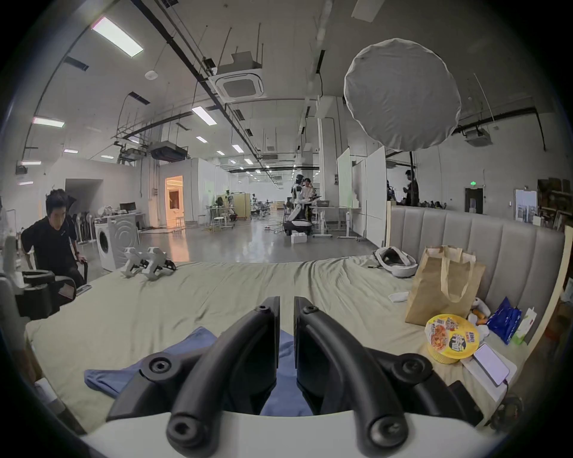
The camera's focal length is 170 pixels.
the point at column 329, row 82/the point at column 242, row 222 farther from lens:
point at column 242, row 222
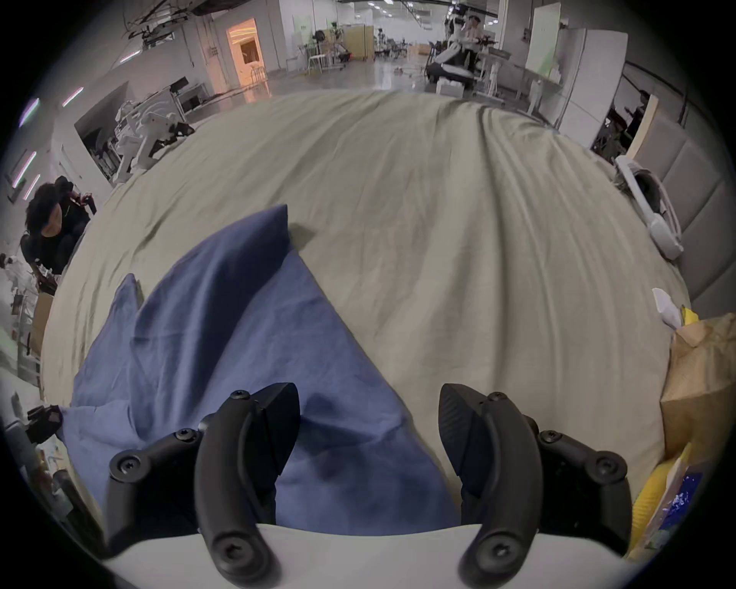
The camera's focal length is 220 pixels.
the point at column 453, row 208/the point at column 255, row 310 farther from lens:
point at column 453, row 208
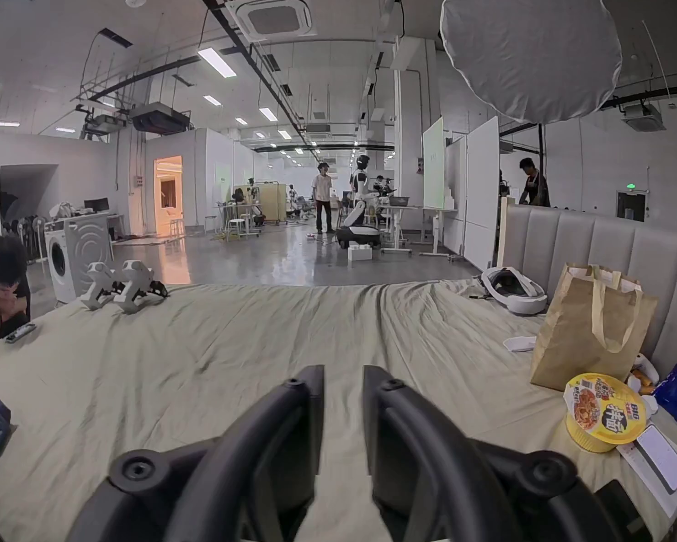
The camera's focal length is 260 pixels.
the point at column 485, row 210/the point at column 291, row 246 farther from lens:
point at column 291, row 246
